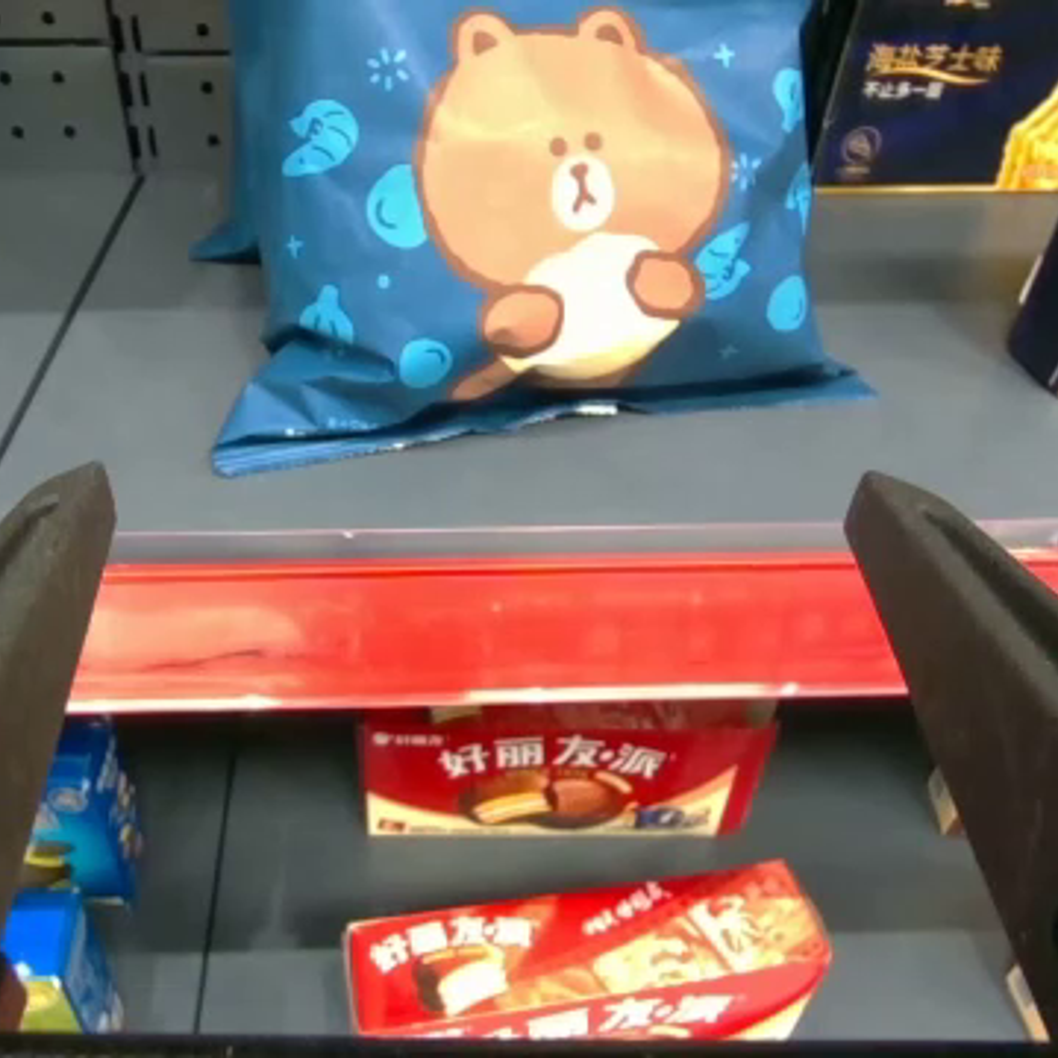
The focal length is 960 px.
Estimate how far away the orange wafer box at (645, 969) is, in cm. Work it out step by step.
True span ≈ 24.1 cm
Edge pixels: (352, 1012), (826, 943)
Span in the image = √((826 − 352)² + (1012 − 943)²) = 479 px
Depth = focal length × true span ÷ span in the image = 960 × 24.1 ÷ 479 = 48.3 cm
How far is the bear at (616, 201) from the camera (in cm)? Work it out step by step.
True span ≈ 8.2 cm
Edge pixels: (425, 206), (725, 199)
Span in the image = √((725 − 425)² + (206 − 199)²) = 300 px
Depth = focal length × true span ÷ span in the image = 960 × 8.2 ÷ 300 = 26.2 cm
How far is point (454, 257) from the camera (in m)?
0.250
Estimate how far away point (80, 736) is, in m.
0.551
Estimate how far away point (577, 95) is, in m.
0.248
